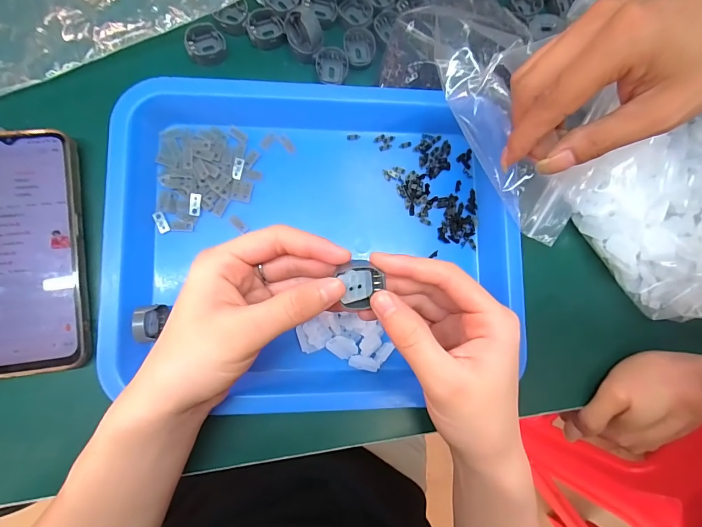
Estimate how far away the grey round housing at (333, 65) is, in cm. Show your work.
Edges: (332, 46), (332, 84)
Physical size ≈ 3.0 cm
Size in pixels = 84 - 46 = 38 px
Focal length ≈ 370 px
Distance from the camera = focal length * physical size / size in pixels = 370 * 3.0 / 38 = 29.2 cm
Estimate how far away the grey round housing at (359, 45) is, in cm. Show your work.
Edges: (359, 27), (359, 68)
Physical size ≈ 3.3 cm
Size in pixels = 68 - 27 = 41 px
Distance from the camera = focal length * physical size / size in pixels = 370 * 3.3 / 41 = 29.8 cm
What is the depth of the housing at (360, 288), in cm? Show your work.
Edges: (360, 259), (360, 310)
Physical size ≈ 2.8 cm
Size in pixels = 310 - 259 = 51 px
Distance from the camera = focal length * physical size / size in pixels = 370 * 2.8 / 51 = 20.3 cm
